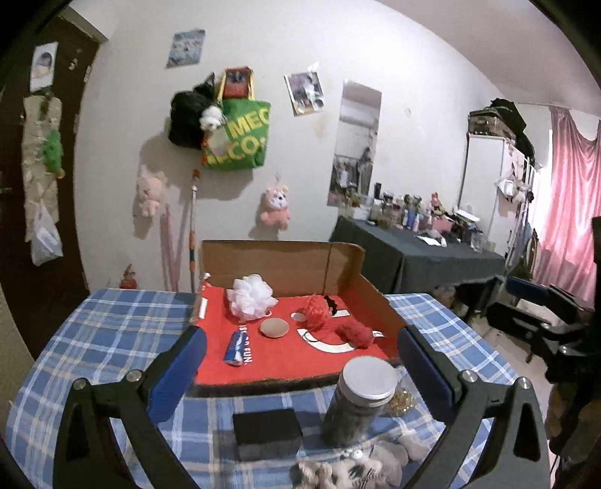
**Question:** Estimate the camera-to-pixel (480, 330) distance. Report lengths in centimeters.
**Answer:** 144 cm

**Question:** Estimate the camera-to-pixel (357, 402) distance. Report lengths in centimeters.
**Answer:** 18 cm

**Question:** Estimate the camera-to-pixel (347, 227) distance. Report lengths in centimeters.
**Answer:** 138 cm

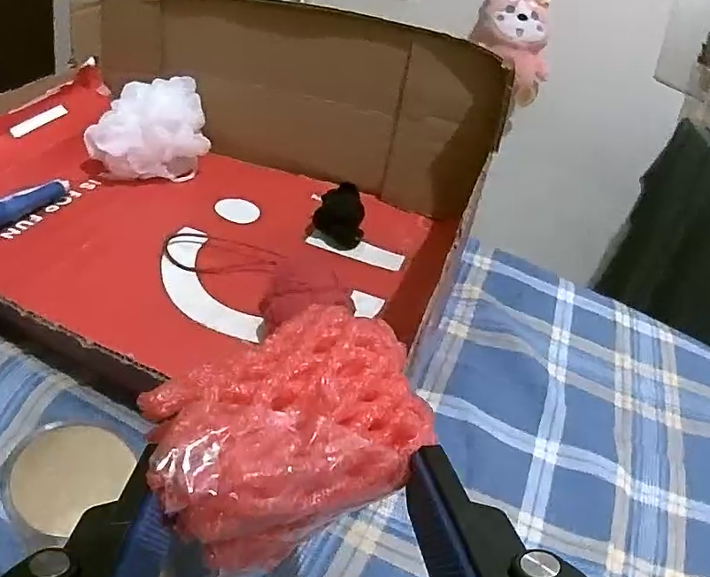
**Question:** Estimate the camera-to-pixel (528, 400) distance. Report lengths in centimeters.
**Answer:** 28 cm

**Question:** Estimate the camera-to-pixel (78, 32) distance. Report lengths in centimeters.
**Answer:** 39 cm

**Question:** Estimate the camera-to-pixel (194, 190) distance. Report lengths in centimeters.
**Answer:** 39 cm

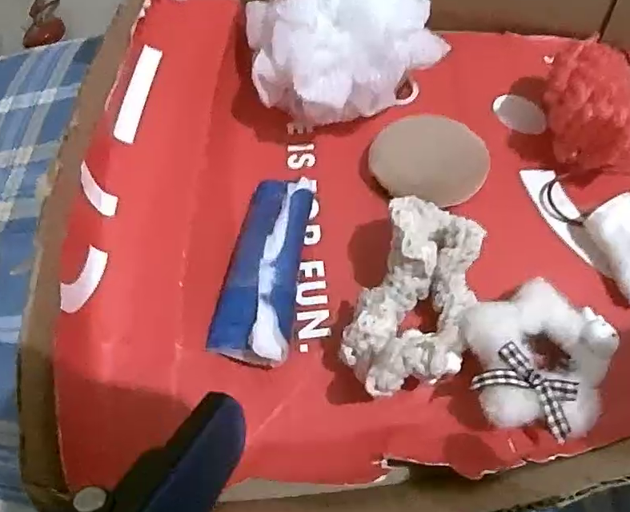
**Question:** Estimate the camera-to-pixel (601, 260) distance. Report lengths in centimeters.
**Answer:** 19 cm

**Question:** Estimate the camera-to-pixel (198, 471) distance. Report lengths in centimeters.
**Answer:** 9 cm

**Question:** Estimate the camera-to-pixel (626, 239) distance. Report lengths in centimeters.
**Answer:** 18 cm

